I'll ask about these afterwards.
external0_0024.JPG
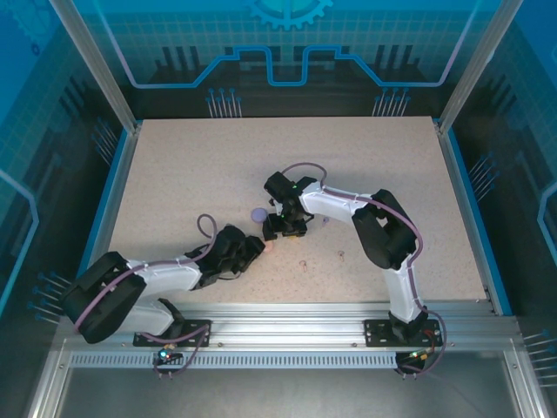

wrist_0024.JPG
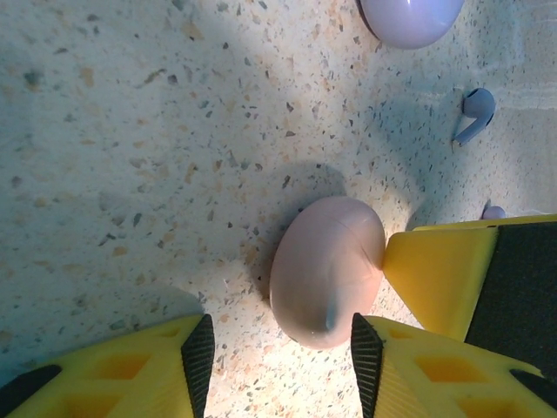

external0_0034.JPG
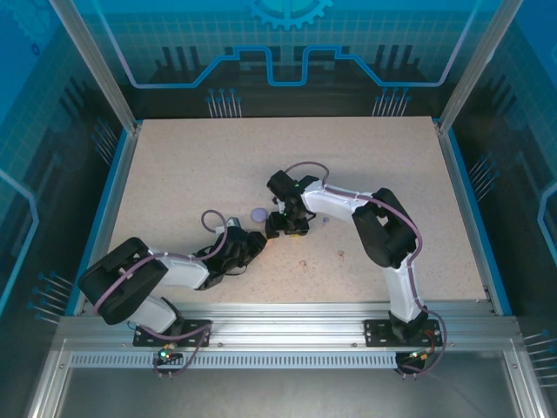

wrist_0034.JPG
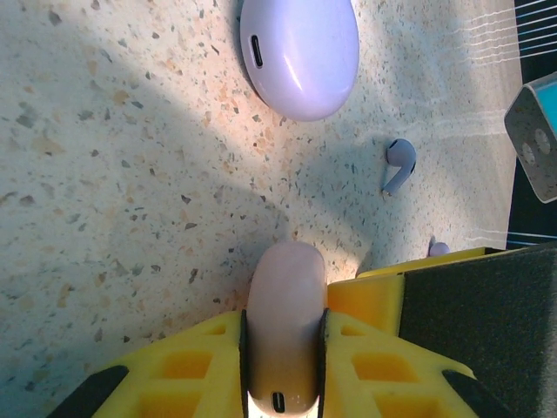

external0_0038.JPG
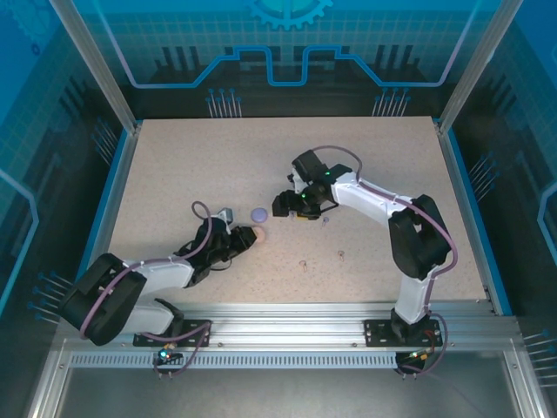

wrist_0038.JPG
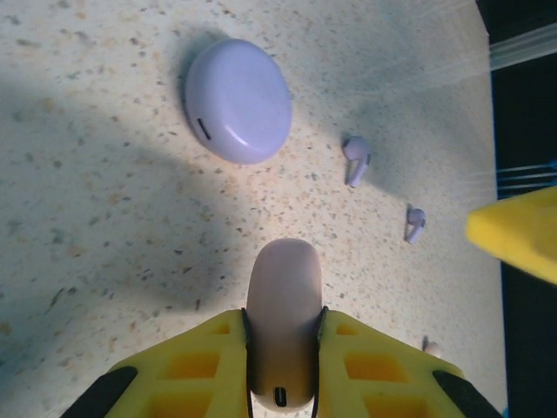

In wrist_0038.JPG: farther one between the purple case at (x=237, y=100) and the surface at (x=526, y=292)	the surface at (x=526, y=292)
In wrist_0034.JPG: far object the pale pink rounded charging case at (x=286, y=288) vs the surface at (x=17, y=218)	the pale pink rounded charging case at (x=286, y=288)
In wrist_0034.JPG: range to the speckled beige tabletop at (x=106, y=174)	77 mm
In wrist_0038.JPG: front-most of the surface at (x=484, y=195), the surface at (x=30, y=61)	the surface at (x=30, y=61)
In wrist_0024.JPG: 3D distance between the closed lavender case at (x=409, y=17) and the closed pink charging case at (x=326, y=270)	79 mm
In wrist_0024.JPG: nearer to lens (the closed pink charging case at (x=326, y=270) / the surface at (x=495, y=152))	the closed pink charging case at (x=326, y=270)
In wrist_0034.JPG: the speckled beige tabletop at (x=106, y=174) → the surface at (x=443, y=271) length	83 mm
